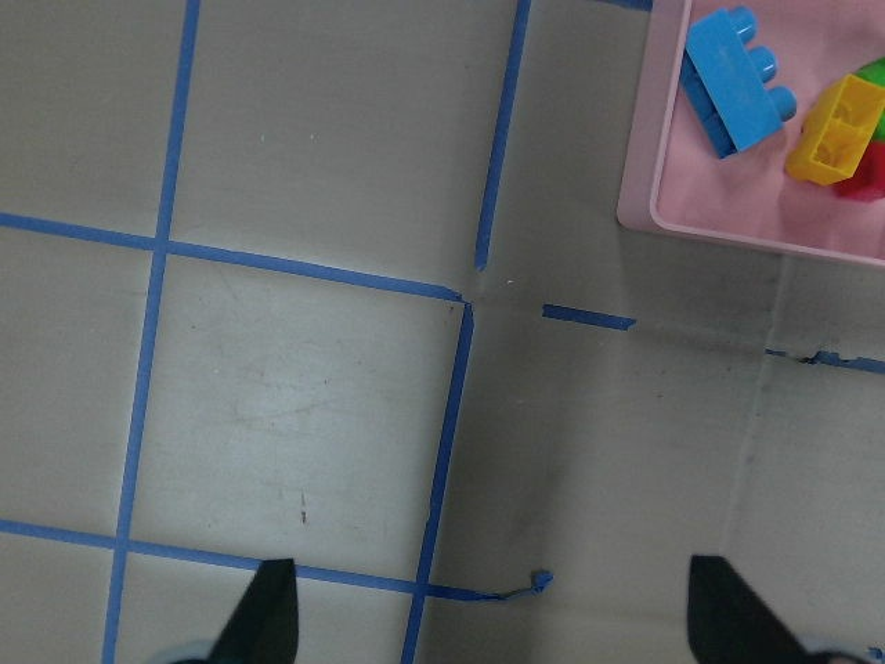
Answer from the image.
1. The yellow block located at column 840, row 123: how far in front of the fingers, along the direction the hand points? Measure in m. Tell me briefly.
0.305 metres or so.
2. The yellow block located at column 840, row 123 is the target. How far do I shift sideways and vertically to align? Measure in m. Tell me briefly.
That's 0.258 metres right and 0.170 metres up.
